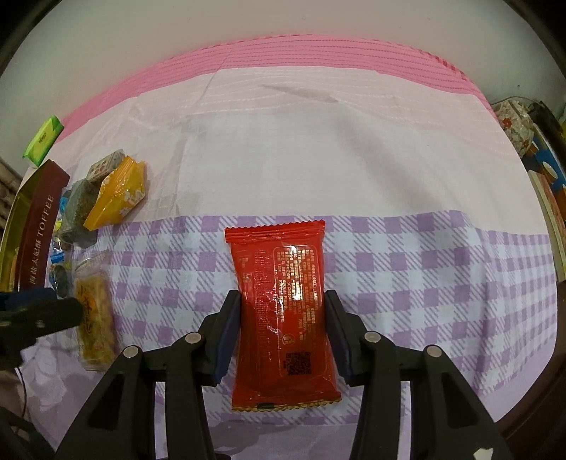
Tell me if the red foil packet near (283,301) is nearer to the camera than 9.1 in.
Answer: Yes
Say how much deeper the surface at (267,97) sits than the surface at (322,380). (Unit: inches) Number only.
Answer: 4.0
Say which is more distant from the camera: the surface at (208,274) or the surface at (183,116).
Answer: surface at (183,116)
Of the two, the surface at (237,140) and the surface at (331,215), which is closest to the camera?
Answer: surface at (331,215)
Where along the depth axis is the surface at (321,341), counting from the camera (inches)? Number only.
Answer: 4.0
